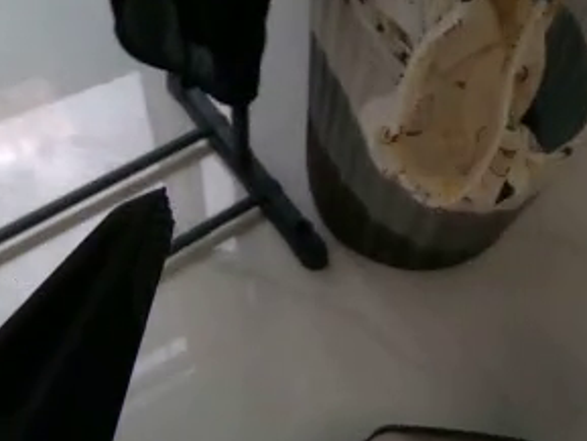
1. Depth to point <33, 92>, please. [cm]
Around 104 cm.
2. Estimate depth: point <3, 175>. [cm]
96 cm or so.
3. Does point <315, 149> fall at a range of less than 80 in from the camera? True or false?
true
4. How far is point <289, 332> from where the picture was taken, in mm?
Point <289, 332> sits about 889 mm away.
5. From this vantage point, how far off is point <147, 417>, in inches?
I'd estimate 32 in.
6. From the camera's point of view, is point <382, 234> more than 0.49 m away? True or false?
true
